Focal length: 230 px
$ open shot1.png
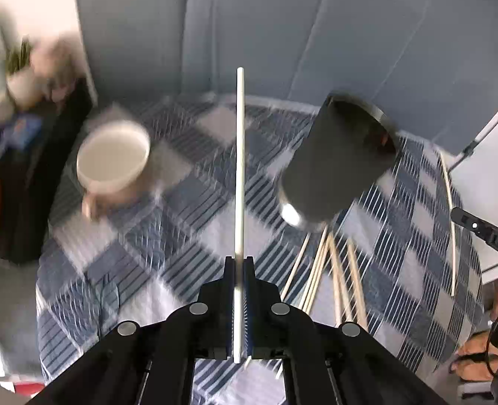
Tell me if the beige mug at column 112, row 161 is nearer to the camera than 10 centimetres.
no
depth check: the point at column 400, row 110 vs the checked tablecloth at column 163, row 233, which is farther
the point at column 400, row 110
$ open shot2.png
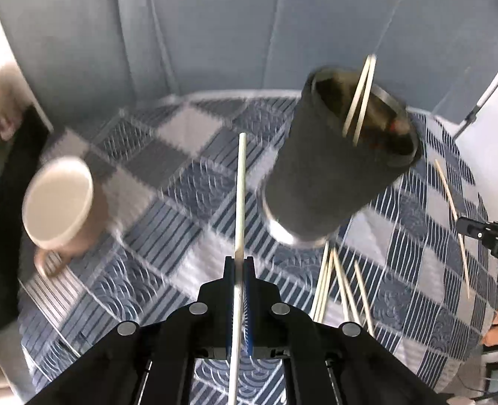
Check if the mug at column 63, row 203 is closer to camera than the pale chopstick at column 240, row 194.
no
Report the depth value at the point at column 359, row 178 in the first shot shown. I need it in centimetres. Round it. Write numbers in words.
twenty-three centimetres
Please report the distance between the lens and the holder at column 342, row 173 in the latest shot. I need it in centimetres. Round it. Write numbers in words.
fifteen centimetres
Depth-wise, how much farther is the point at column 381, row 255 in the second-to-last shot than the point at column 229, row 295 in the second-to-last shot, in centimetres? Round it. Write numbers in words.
twenty-five centimetres
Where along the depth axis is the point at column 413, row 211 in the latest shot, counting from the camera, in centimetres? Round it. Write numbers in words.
thirty-two centimetres
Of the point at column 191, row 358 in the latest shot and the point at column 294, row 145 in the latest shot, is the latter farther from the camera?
yes
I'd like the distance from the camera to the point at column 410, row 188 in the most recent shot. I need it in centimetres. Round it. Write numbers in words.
thirty-four centimetres
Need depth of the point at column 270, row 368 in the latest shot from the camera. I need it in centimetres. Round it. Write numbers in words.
nineteen centimetres
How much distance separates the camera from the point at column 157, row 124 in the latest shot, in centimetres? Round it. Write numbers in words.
thirty-one centimetres
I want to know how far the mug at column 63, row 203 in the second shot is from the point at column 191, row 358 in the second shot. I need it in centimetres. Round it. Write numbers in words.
twenty-three centimetres
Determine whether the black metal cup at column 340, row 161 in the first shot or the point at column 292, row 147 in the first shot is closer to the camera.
the black metal cup at column 340, row 161 in the first shot
